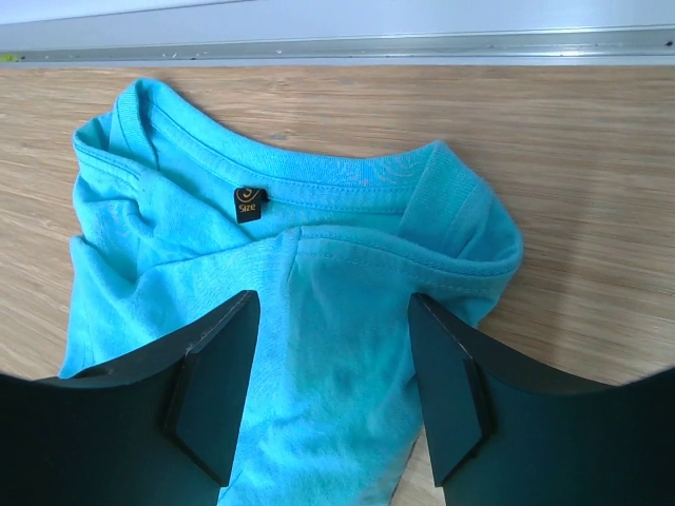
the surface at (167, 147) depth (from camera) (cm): 20.9
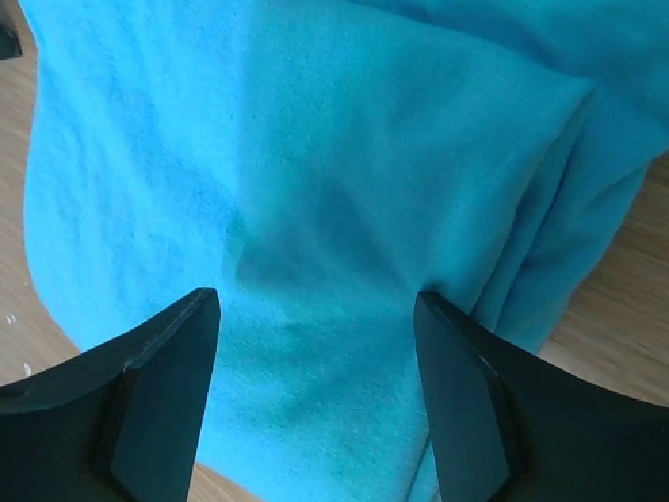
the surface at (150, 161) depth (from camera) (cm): 16.7
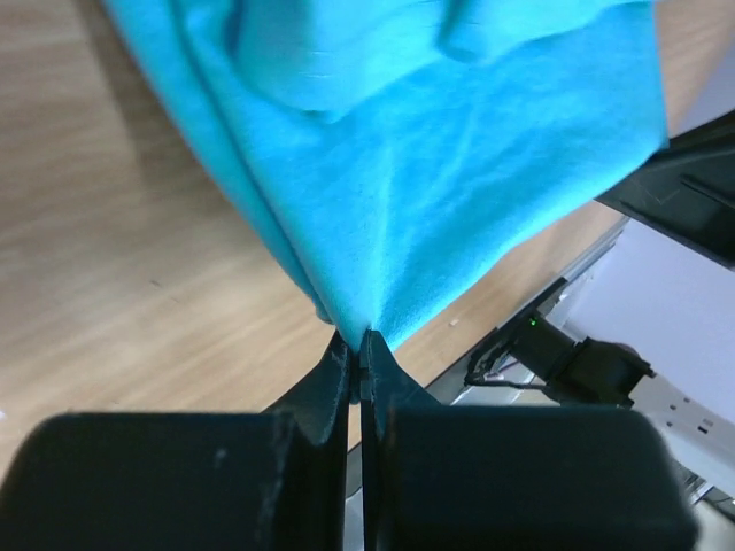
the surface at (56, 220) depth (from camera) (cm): 11.4
